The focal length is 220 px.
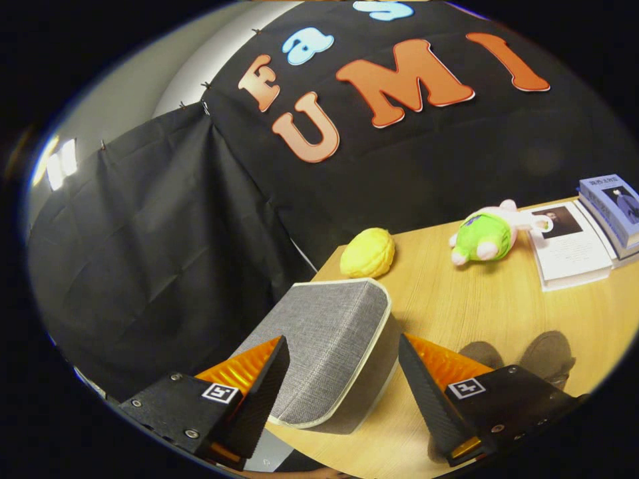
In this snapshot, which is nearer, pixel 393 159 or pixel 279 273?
pixel 393 159

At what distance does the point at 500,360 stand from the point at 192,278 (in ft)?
3.500

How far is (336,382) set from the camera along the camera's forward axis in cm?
19.2

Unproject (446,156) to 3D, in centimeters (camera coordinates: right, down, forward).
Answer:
(37.6, -30.0, 53.8)

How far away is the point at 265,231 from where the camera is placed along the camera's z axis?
1012 mm

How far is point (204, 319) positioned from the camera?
833 mm

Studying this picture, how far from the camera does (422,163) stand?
1.972 ft

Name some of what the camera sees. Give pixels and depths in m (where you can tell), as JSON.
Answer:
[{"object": "grey fabric storage box", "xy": [327, 346], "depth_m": 0.215}, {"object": "grey wall", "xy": [124, 99]}, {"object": "yellow plush toy", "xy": [368, 253], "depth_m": 0.552}, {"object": "bright light", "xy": [66, 159]}, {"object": "light wooden table", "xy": [496, 313], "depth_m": 0.256}, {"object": "green-and-pink soft toy", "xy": [488, 234], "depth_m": 0.296}]

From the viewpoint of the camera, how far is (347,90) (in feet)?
1.841

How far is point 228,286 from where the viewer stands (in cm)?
92.1

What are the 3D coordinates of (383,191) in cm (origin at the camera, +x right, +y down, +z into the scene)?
(22.8, -20.2, 74.6)

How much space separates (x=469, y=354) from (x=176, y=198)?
119.3 centimetres

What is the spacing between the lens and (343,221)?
37.11 inches

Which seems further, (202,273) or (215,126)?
(215,126)

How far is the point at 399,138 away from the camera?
1.931 ft

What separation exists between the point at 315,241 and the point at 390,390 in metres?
0.916

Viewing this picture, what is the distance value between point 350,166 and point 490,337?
73.5 centimetres

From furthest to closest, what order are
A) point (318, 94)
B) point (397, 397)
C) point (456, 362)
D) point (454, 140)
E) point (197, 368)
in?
point (197, 368) → point (318, 94) → point (454, 140) → point (397, 397) → point (456, 362)
